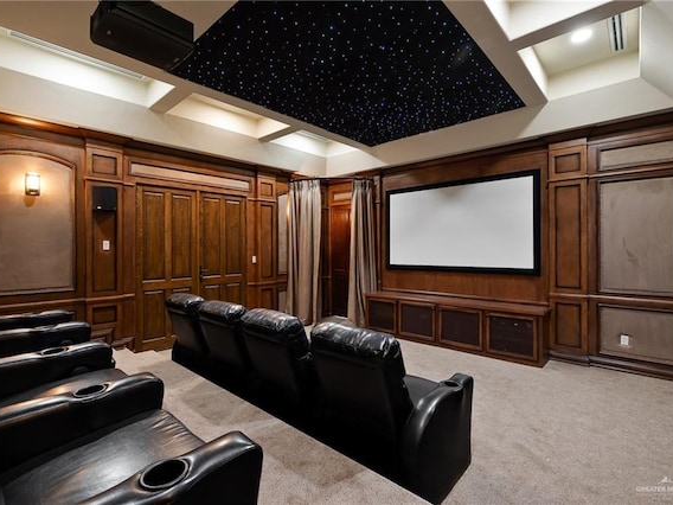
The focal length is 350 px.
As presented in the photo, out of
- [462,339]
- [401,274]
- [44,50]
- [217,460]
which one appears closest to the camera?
[217,460]

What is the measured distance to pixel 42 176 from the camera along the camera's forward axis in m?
3.47

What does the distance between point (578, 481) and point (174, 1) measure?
11.9ft

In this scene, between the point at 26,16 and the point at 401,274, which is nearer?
the point at 26,16

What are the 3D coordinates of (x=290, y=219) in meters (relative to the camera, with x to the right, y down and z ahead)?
(-0.77, -0.55, 5.85)

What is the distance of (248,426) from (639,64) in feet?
15.2

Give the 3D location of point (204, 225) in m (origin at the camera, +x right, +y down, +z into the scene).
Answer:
(-1.84, -0.37, 4.81)

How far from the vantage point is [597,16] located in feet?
7.91

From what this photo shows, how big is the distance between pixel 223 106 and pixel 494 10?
11.5ft

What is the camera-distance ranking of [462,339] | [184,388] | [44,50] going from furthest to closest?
[462,339] → [44,50] → [184,388]

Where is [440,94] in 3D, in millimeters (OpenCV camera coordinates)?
(1063, -1633, 3656)

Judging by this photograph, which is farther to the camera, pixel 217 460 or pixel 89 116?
pixel 89 116

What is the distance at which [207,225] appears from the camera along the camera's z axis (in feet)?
15.9

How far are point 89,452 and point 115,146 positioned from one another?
359 centimetres

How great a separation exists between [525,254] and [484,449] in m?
2.78

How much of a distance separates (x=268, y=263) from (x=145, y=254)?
184cm

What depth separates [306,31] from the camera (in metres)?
2.53

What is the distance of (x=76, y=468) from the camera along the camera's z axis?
1.25 meters

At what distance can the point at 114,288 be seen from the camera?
3947mm

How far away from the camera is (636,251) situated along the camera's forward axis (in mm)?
3683

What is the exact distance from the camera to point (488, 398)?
306cm

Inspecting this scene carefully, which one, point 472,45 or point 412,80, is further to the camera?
point 412,80

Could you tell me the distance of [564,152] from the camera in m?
4.03
